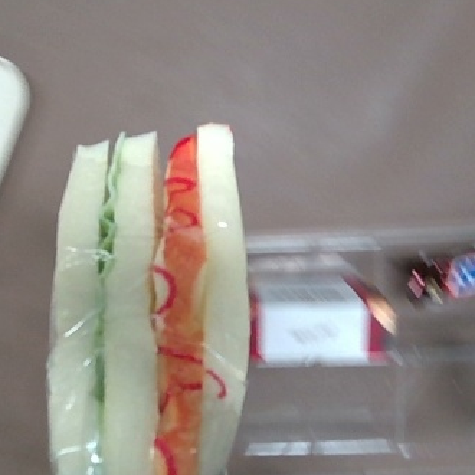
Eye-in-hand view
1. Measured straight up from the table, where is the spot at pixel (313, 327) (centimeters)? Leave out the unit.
11.0
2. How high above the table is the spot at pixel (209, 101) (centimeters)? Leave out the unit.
0.0
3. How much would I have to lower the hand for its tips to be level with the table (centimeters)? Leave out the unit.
34.9
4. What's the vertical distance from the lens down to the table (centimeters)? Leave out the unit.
49.3
